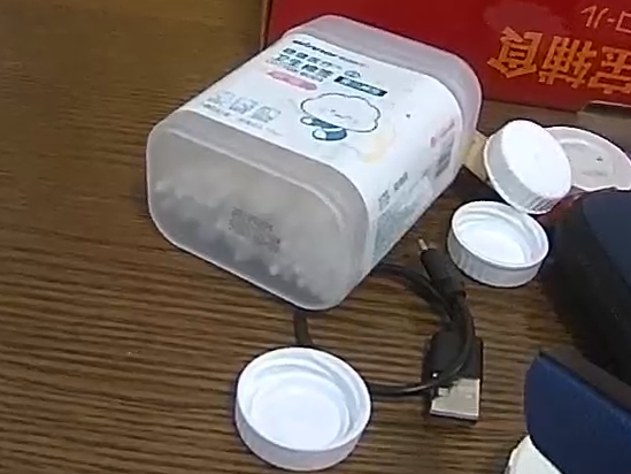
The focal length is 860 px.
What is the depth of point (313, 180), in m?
0.206
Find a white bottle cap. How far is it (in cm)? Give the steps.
Position in the image: (305, 407)
Edges: (234, 393), (367, 426)
Span in pixels = √((367 − 234)² + (426 − 393)²) = 137 px
Actual span ≈ 3.1 cm
Distance = focal length × actual span / span in pixels = 860 × 3.1 / 137 = 19.5 cm
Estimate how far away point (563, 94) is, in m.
0.329
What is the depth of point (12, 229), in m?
0.238
